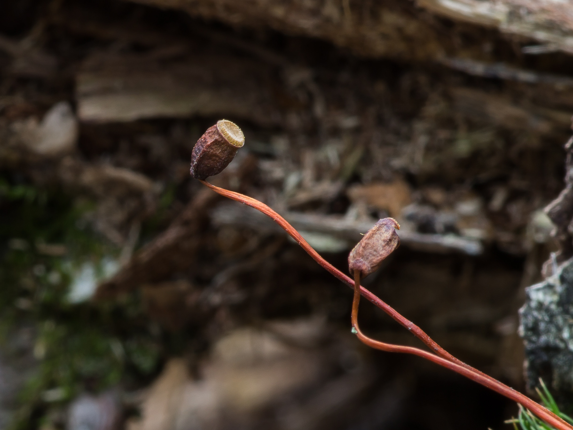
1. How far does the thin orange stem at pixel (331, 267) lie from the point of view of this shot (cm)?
Approximately 4.4 cm.
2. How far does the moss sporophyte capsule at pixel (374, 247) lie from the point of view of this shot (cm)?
Approximately 4.3 cm.
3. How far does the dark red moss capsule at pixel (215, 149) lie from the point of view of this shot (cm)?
Approximately 4.4 cm.
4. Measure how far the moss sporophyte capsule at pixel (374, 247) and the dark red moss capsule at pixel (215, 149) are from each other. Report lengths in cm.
Approximately 1.2 cm.
